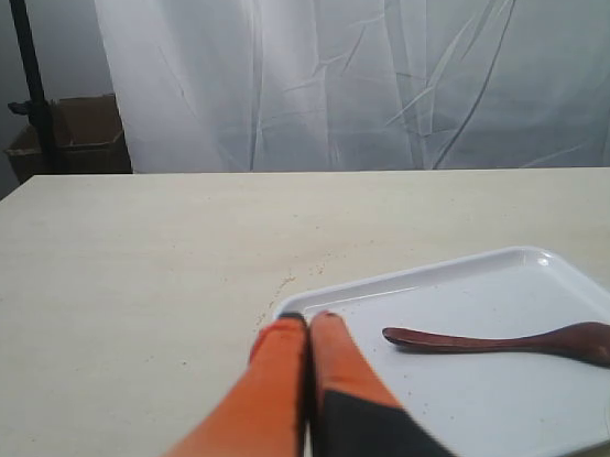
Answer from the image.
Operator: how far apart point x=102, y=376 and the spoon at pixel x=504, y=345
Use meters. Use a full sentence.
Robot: In the real scene, point x=102, y=376 and the spoon at pixel x=504, y=345 are separated by 0.304 meters, point to point.
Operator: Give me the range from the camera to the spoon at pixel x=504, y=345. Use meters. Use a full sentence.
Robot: The range from the camera to the spoon at pixel x=504, y=345 is 0.412 meters.
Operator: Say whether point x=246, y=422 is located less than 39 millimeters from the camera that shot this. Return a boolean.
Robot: false
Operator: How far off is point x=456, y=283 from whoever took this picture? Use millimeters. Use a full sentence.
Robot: Relative to the camera, point x=456, y=283 sits at a depth of 489 millimeters.
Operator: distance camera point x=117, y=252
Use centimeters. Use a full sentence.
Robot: From where the picture was taken, point x=117, y=252 is about 58.0 centimeters away.
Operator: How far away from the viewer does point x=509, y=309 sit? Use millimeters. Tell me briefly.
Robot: Point x=509, y=309 sits 452 millimeters from the camera.
